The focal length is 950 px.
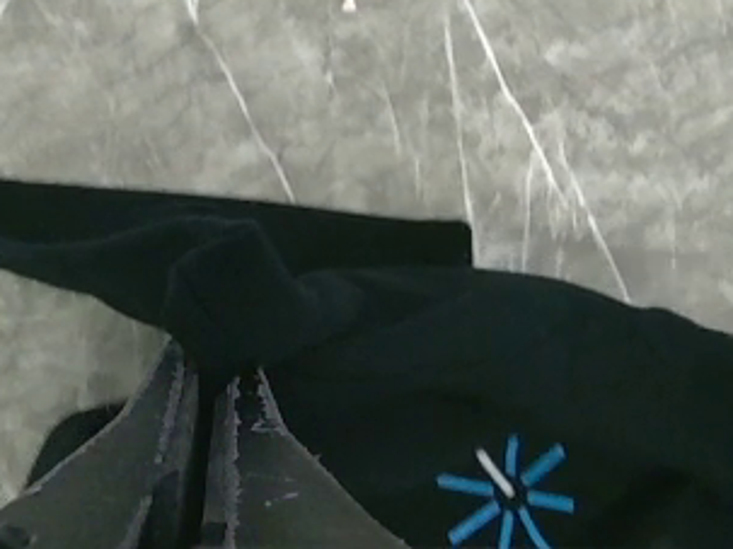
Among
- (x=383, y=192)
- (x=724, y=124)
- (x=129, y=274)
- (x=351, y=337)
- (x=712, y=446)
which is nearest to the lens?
(x=129, y=274)

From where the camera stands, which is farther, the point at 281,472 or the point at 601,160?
the point at 601,160

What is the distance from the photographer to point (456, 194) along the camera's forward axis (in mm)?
351

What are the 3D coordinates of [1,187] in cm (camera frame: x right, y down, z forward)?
(-11.6, -2.8, 28.9)

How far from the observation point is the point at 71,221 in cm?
29.5

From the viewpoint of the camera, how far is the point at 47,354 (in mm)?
291

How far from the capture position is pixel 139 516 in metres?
0.08

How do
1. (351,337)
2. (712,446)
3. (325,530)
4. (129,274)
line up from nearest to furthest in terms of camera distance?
1. (325,530)
2. (129,274)
3. (351,337)
4. (712,446)

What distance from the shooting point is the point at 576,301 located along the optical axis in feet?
1.15

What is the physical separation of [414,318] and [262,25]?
11.6cm

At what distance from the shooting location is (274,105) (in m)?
0.33

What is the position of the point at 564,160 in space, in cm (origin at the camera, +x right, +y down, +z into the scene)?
(7.4, -4.3, 37.0)

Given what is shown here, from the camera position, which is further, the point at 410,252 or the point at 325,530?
the point at 410,252

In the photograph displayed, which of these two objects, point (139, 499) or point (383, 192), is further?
point (383, 192)

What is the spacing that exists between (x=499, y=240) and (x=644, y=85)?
0.307 ft

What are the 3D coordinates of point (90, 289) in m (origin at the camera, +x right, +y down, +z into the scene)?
(-0.085, 0.004, 0.285)

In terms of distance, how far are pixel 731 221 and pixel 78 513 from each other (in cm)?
35.9

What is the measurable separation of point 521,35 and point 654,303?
0.11m

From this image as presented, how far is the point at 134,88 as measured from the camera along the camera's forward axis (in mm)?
313

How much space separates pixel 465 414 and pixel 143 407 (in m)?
0.24

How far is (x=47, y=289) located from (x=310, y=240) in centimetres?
8.9

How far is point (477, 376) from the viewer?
337 millimetres

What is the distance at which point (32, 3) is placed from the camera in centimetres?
30.5
